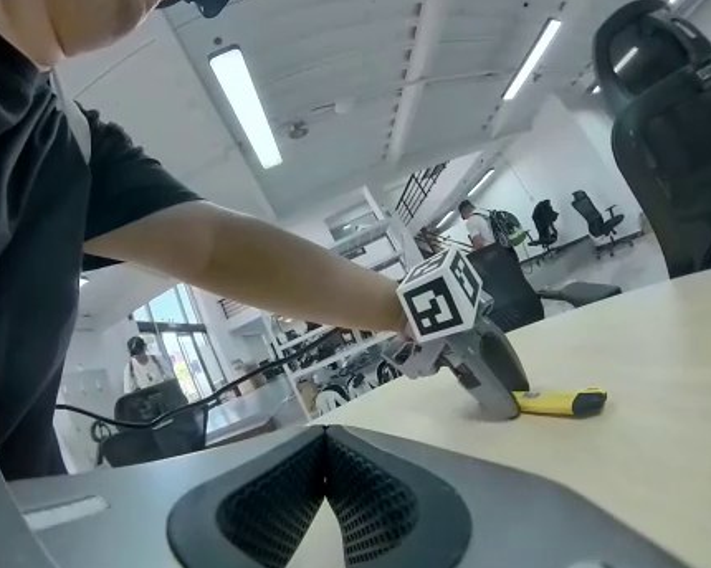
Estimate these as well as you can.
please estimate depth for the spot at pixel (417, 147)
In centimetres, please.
357.6
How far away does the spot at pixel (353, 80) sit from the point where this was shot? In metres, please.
2.004
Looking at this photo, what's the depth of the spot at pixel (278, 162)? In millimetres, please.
2117
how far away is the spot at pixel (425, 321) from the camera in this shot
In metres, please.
0.277
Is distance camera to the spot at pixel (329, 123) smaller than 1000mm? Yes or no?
no
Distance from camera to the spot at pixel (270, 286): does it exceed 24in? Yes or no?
no
